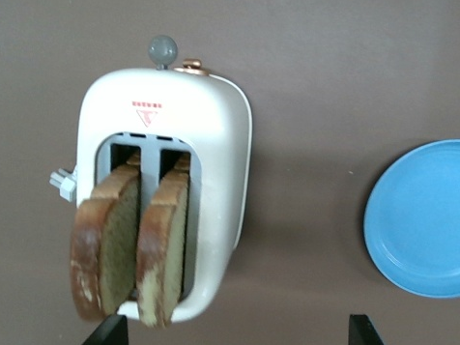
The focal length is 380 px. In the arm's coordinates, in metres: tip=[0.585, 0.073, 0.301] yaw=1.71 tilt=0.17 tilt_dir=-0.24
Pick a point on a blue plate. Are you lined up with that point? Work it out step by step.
Blue plate: pixel (449, 224)
Going straight down, the gripper lands at: (271, 169)
Error right in the picture ≈ 0.222 m
Error up in the picture ≈ -0.072 m
Picture right, in the arm's axes = (cos(yaw), sin(yaw)) = (cos(1.71), sin(1.71)) = (-0.139, 0.990)
Picture up, in the arm's axes = (-sin(yaw), cos(yaw)) = (-0.990, -0.139)
Move = error right × picture right + error up × picture up = 0.222 × (-0.139, 0.990) + (-0.072) × (-0.990, -0.139) = (0.040, 0.230) m
Goal = tip + move = (0.585, 0.073) + (0.040, 0.230) = (0.625, 0.303) m
Length of the move = √(0.040² + 0.230²) = 0.233 m
Lined up (within 0.02 m)? 0.233 ≥ 0.02, so no
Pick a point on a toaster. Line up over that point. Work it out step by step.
Toaster: pixel (164, 113)
Going straight down, the gripper lands at: (271, 169)
Error right in the picture ≈ -0.074 m
Error up in the picture ≈ 0.081 m
Picture right, in the arm's axes = (cos(yaw), sin(yaw)) = (cos(1.71), sin(1.71)) = (-0.139, 0.990)
Picture up, in the arm's axes = (-sin(yaw), cos(yaw)) = (-0.990, -0.139)
Move = error right × picture right + error up × picture up = -0.074 × (-0.139, 0.990) + 0.081 × (-0.990, -0.139) = (-0.070, -0.085) m
Goal = tip + move = (0.585, 0.073) + (-0.070, -0.085) = (0.515, -0.012) m
Length of the move = √((-0.070)² + (-0.085)²) = 0.110 m
Lined up before the move (within 0.02 m)? 0.110 ≥ 0.02, so no
